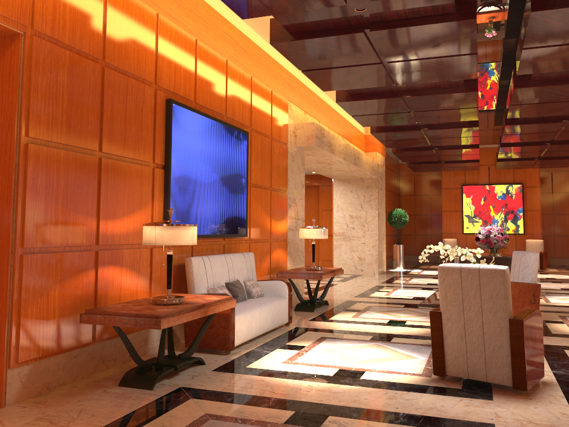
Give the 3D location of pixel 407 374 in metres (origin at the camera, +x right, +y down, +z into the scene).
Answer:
(1.05, 1.37, 4.66)

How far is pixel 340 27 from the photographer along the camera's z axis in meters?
5.58

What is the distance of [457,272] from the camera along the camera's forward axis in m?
4.28

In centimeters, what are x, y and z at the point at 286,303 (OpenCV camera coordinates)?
(3, 112, 680)

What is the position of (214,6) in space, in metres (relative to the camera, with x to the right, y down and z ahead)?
(-0.88, -2.62, 6.67)

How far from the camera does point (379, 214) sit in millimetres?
15472

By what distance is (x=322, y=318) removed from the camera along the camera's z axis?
7.54 meters

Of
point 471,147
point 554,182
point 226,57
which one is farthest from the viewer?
point 554,182

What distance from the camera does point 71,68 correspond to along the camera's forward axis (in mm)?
4259

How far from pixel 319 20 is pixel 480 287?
3073 mm

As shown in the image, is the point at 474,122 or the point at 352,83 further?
the point at 474,122

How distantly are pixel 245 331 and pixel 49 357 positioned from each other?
2.04 metres

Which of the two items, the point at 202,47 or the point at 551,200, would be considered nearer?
the point at 202,47

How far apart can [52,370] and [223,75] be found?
13.4 feet

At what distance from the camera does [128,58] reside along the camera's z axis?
494cm

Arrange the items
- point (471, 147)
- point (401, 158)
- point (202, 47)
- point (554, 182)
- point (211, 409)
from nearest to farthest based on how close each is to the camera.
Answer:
point (211, 409) < point (202, 47) < point (471, 147) < point (401, 158) < point (554, 182)

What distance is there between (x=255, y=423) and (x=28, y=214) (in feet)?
7.07

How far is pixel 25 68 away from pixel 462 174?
1720cm

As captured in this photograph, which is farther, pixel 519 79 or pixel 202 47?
pixel 519 79

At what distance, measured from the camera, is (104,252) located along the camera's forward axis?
15.3 feet

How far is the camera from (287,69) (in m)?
9.15

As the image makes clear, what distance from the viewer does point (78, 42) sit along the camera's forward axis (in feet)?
14.2

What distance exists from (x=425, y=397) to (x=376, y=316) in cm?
376
